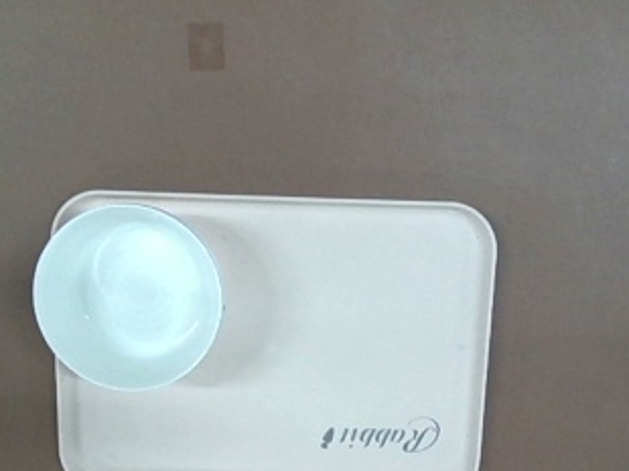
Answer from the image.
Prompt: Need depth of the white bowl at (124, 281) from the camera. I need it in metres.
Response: 0.536 metres or so.

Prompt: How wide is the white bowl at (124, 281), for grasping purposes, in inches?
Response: I'd say 4.7 inches.

